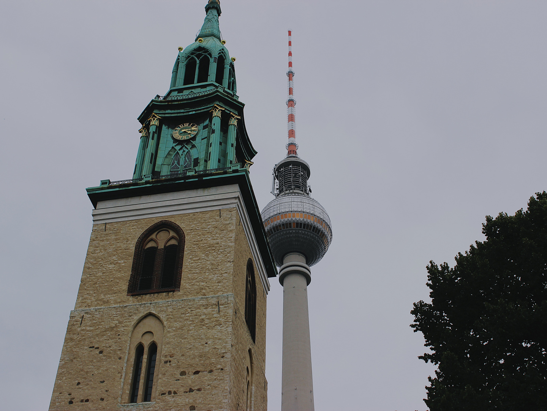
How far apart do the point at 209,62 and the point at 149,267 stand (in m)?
14.7

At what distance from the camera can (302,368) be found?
206 feet

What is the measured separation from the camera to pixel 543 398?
1542cm

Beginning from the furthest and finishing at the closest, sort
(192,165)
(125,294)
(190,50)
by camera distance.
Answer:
1. (190,50)
2. (192,165)
3. (125,294)

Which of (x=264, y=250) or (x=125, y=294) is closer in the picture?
(x=125, y=294)

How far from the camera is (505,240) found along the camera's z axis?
20.0 m

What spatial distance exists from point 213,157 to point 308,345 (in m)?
41.1

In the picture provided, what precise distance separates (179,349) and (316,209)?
53.8 meters

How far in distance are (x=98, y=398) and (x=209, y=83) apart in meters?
17.8

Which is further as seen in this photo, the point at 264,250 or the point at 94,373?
the point at 264,250

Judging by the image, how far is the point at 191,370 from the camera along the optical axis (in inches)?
826

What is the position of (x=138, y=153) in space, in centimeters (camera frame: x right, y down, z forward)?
(-658, -254, 2961)

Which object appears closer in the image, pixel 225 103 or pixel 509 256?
pixel 509 256

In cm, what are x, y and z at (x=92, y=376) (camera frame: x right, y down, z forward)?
(-639, 604, 2146)

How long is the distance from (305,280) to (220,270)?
48446mm

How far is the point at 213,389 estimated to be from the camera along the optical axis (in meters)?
20.4

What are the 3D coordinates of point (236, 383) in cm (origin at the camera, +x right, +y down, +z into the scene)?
(-133, 642, 2189)

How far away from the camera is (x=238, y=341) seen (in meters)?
23.1

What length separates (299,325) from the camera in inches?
2553

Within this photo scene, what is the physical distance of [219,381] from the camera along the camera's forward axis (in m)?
20.5

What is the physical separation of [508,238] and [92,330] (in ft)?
50.3

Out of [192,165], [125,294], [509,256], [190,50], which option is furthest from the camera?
[190,50]

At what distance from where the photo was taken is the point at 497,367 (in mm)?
17384
